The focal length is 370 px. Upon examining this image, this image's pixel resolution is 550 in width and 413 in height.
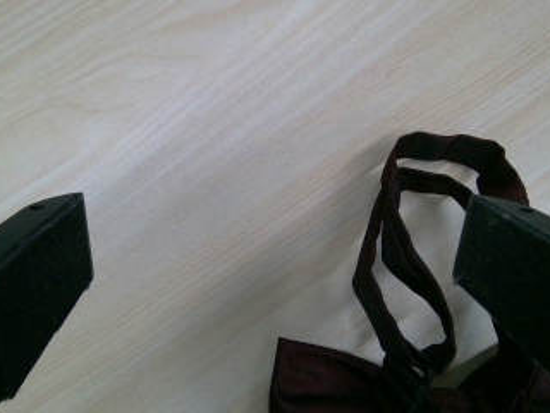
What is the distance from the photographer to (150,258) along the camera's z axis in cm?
15.2

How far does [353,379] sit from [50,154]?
0.516ft

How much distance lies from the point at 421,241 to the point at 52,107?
172mm

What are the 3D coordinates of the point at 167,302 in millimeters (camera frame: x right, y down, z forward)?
(-44, 39, 149)

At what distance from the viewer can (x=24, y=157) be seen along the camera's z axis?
15.8 centimetres

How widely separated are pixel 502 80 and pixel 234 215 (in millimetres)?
132

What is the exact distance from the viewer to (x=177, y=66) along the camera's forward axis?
0.548ft

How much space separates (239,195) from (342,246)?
0.157 feet

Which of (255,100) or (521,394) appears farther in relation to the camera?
(255,100)

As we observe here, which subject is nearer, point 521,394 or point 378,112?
point 521,394

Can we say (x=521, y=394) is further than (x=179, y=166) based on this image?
No

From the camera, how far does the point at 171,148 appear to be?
160 mm

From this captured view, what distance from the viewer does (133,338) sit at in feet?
0.480

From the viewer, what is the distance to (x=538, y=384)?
13.3cm

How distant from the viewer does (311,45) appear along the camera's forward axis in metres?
0.170

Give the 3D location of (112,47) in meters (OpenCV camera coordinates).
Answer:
(-0.076, -0.074, 0.168)

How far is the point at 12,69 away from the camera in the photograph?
0.165m

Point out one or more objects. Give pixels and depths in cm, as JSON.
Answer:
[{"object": "bow", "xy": [330, 382], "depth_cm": 14.2}]
